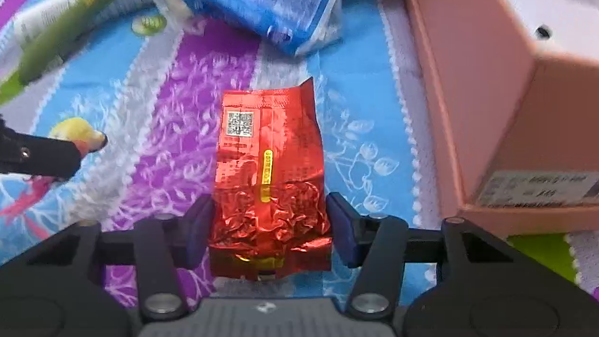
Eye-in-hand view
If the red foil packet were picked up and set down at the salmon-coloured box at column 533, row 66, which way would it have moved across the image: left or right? right
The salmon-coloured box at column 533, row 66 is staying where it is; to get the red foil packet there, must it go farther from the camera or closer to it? closer
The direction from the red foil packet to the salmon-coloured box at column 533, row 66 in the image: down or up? up
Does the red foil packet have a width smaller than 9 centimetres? yes
